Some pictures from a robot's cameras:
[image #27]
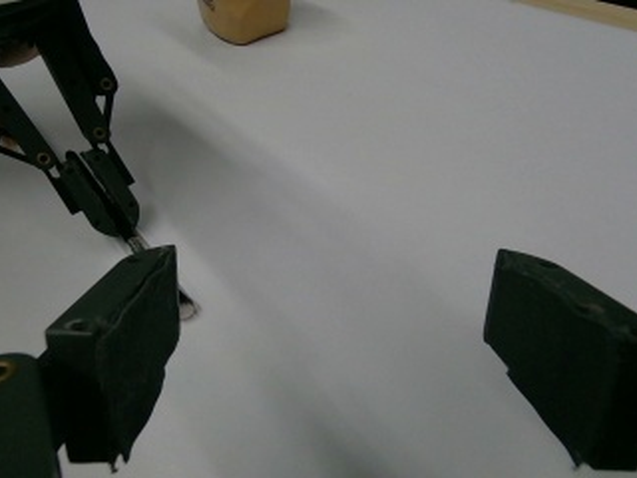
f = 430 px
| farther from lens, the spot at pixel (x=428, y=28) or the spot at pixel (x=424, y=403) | The spot at pixel (x=428, y=28). |
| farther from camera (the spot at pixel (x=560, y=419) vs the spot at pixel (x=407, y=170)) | The spot at pixel (x=407, y=170). |
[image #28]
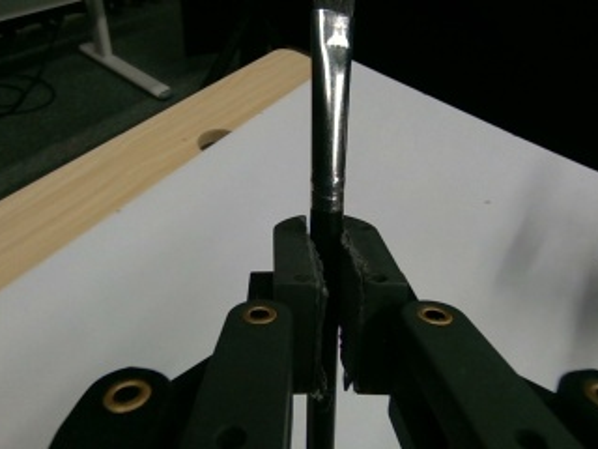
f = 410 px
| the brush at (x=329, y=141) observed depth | 90 mm. |
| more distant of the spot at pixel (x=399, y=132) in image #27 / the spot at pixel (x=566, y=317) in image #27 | The spot at pixel (x=399, y=132) in image #27. |
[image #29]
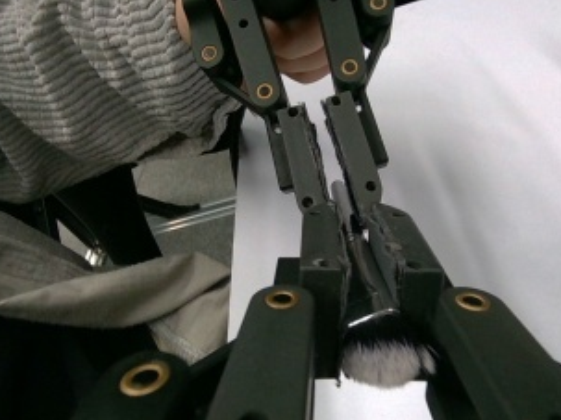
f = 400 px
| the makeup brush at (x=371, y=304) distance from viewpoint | 75 mm. |
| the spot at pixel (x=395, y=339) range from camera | 70 mm. |
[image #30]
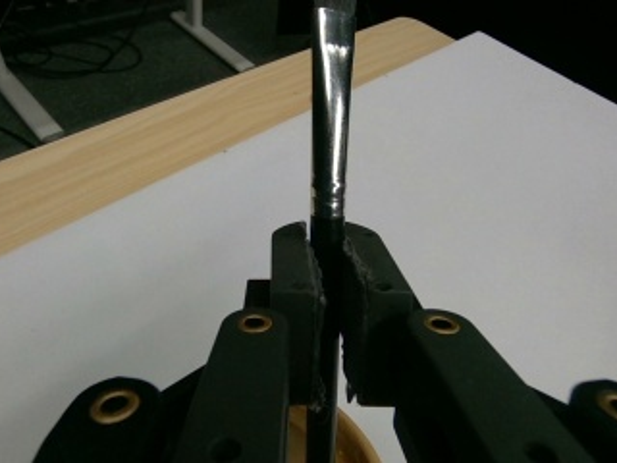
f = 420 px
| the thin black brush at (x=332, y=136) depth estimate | 89 mm. |
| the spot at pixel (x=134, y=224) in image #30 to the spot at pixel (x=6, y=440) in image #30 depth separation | 82 mm. |
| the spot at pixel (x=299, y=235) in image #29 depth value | 263 mm. |
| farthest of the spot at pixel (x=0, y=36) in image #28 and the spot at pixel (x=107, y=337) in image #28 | The spot at pixel (x=0, y=36) in image #28. |
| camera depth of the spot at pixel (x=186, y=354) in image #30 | 211 mm. |
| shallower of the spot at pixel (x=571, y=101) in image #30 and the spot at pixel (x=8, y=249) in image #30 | The spot at pixel (x=8, y=249) in image #30. |
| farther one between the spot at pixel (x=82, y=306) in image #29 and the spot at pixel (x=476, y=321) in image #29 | The spot at pixel (x=82, y=306) in image #29. |
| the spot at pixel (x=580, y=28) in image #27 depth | 342 mm. |
